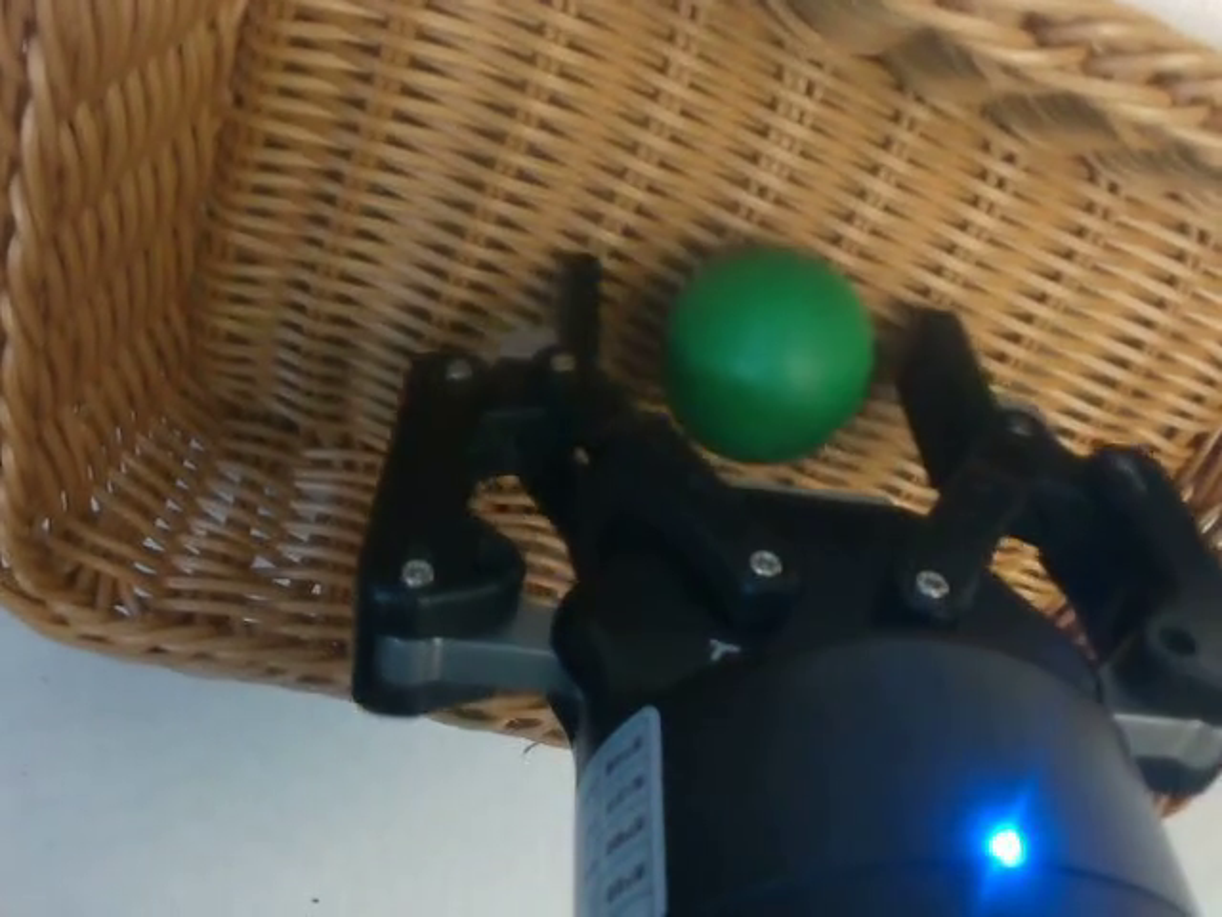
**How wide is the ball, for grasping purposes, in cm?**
Approximately 4.2 cm

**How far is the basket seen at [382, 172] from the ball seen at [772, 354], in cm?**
Approximately 8.6 cm

